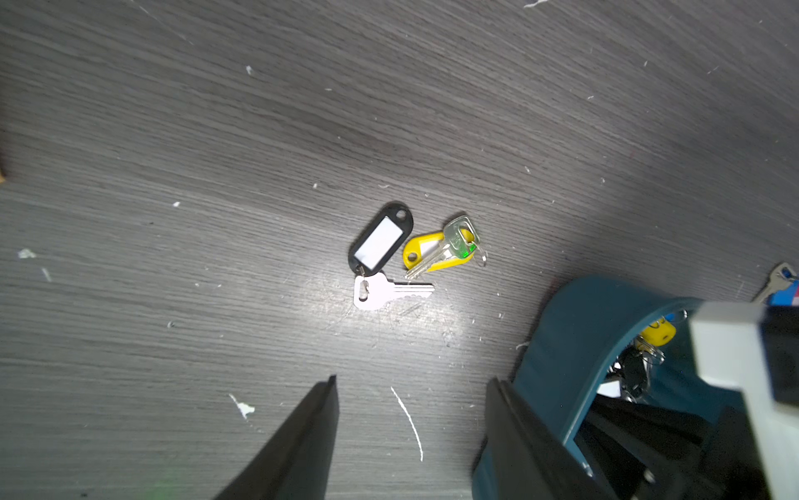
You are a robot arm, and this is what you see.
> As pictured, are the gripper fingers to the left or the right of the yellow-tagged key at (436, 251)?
left
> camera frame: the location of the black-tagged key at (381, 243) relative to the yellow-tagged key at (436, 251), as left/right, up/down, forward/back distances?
left 3.5 centimetres, then up 0.5 centimetres, then back 0.9 centimetres
